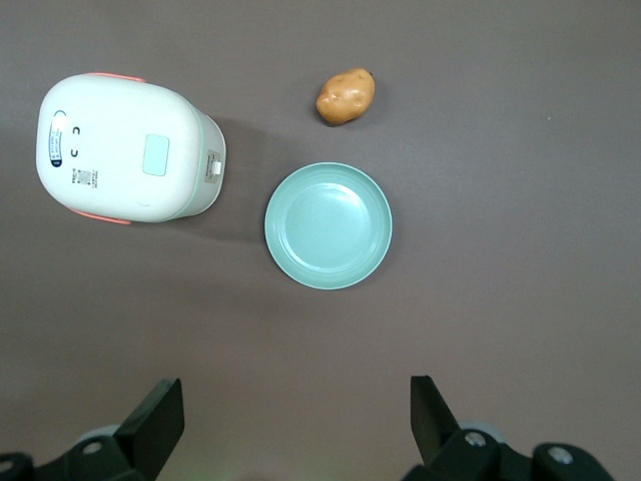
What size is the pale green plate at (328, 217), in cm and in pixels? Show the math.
Actual size ≈ 19.8 cm
Opposite edges: (308, 285), (348, 166)
Size in pixels = √((348 − 308)² + (285 − 166)²) = 126 px
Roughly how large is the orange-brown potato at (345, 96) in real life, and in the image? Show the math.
Actual size ≈ 8.8 cm
Opposite edges: (316, 108), (373, 86)
Size in pixels = √((373 − 316)² + (108 − 86)²) = 61 px
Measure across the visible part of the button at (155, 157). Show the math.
Actual size ≈ 4.5 cm
Opposite edges: (153, 175), (158, 135)
Size in pixels = √((158 − 153)² + (175 − 135)²) = 40 px
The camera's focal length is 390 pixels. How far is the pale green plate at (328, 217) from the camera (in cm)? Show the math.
Distance from the camera = focal length × actual size / size in pixels = 390 × 19.8 / 126 = 61.3 cm
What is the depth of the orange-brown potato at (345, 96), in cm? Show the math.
Distance from the camera = focal length × actual size / size in pixels = 390 × 8.8 / 61 = 56.3 cm
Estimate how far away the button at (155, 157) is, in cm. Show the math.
Distance from the camera = focal length × actual size / size in pixels = 390 × 4.5 / 40 = 43.9 cm
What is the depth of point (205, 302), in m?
0.644
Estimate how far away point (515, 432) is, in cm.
66.0
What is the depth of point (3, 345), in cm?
66.0
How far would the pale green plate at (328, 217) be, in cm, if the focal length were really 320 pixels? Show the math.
Distance from the camera = focal length × actual size / size in pixels = 320 × 19.8 / 126 = 50.3 cm
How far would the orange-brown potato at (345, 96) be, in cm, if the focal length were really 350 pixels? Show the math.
Distance from the camera = focal length × actual size / size in pixels = 350 × 8.8 / 61 = 50.5 cm
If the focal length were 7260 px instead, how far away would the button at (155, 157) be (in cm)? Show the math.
Distance from the camera = focal length × actual size / size in pixels = 7260 × 4.5 / 40 = 816.8 cm
